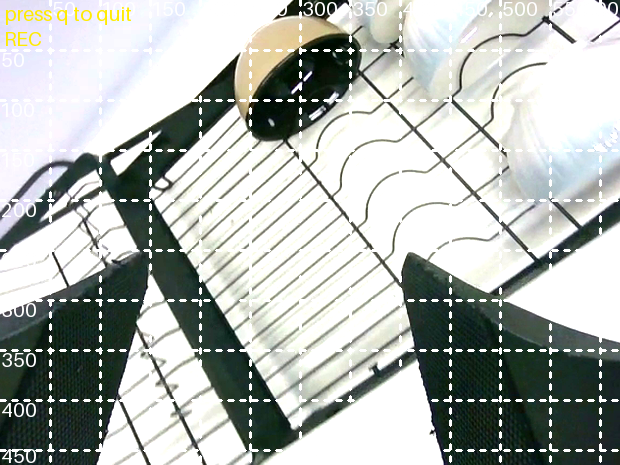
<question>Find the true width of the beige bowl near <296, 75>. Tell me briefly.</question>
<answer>Looks like 101 mm.</answer>
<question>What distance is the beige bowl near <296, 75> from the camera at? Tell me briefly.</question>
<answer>I'd estimate 365 mm.</answer>
